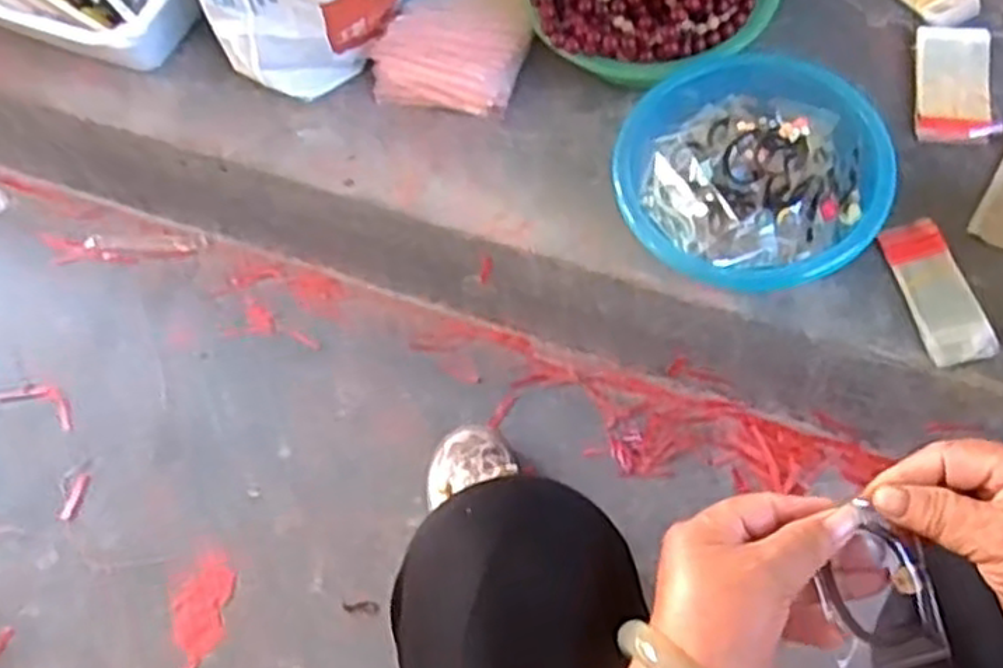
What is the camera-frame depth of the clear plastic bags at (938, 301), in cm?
75.6
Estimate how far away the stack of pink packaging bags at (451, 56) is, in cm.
84.1
